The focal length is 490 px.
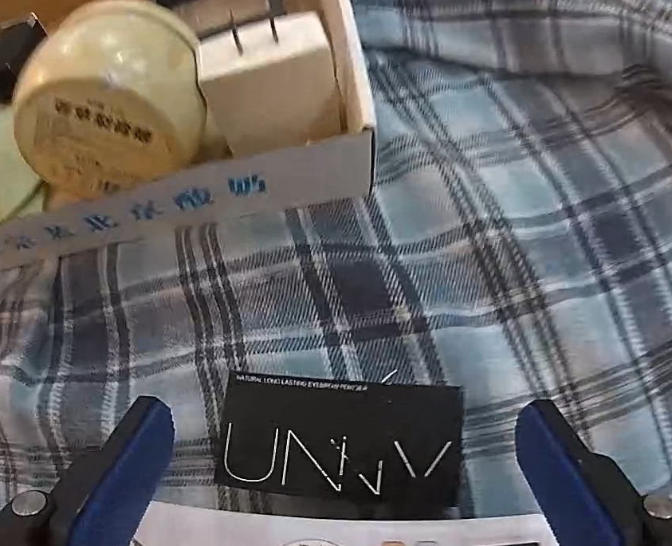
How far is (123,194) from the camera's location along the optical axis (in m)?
0.146

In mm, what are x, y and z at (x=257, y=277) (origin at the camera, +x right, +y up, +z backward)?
(-27, -2, -166)

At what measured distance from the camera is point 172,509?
0.394ft

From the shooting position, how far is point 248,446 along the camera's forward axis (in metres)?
0.128

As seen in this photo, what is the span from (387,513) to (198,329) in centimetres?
8.7

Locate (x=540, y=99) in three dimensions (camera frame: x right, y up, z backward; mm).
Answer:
(90, 76, -192)

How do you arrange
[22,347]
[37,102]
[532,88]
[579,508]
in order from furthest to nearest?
1. [532,88]
2. [22,347]
3. [37,102]
4. [579,508]

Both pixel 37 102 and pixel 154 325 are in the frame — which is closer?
pixel 37 102

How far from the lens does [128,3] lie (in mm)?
141

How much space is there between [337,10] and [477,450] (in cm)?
16.6

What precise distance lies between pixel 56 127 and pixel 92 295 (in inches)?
2.60

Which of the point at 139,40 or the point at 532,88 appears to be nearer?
the point at 139,40

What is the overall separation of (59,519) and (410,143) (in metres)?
0.163

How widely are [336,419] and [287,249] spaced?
0.063 meters

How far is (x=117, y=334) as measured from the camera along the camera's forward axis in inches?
6.54

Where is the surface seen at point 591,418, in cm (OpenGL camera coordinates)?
(7.9, -4.6, -13.4)

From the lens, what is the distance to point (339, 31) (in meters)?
0.168

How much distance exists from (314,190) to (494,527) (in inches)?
4.75

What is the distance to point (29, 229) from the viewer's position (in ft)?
0.499

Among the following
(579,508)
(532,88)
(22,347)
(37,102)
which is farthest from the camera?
(532,88)

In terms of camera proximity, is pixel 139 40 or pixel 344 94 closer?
pixel 139 40

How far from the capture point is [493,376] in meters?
0.144

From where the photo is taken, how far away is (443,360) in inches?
5.80
